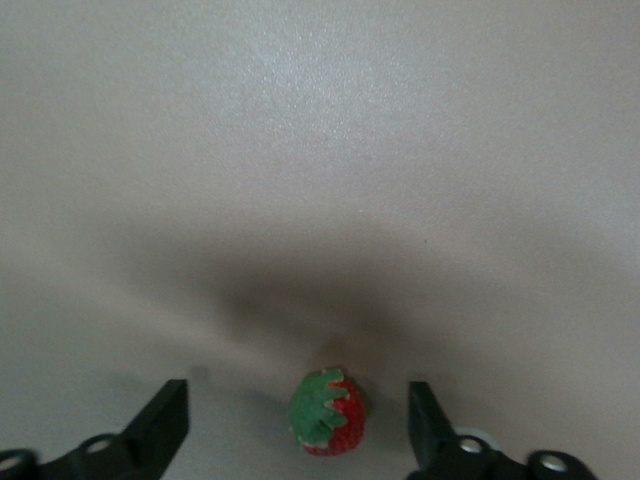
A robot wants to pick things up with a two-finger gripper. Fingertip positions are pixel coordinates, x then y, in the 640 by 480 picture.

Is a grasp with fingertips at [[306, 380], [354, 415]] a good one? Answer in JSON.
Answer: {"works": false, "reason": "too_narrow"}

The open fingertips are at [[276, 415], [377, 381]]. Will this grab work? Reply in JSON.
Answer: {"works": true}

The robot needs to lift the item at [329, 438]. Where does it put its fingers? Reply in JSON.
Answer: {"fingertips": [[263, 400], [390, 398]]}

